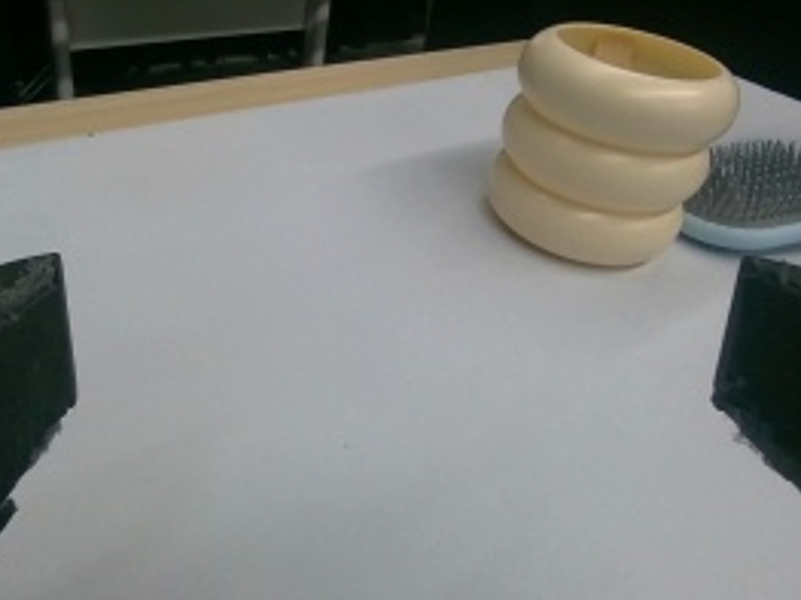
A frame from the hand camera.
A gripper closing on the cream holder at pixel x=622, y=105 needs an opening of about 95 millimeters.
